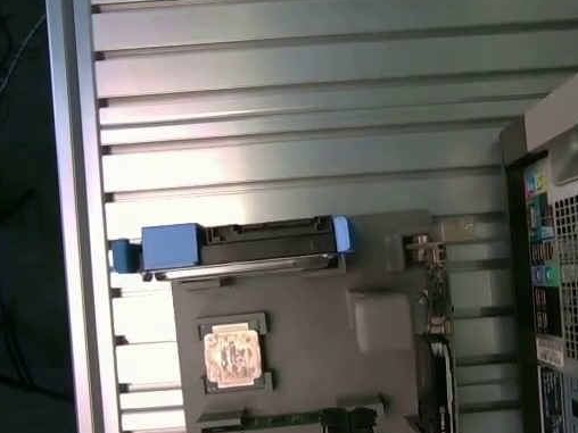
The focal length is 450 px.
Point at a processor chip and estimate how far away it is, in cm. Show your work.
Location: (233, 365)
Edge pixels: (230, 324), (235, 386)
Size in pixels = sqrt((235 - 230)^2 + (386 - 324)^2) = 62 px
Actual size ≈ 4.9 cm
Distance from the camera = focal length * actual size / size in pixels = 450 * 4.9 / 62 = 35.6 cm
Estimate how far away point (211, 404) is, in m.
0.363
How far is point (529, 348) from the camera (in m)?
0.357
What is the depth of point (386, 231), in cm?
36.7
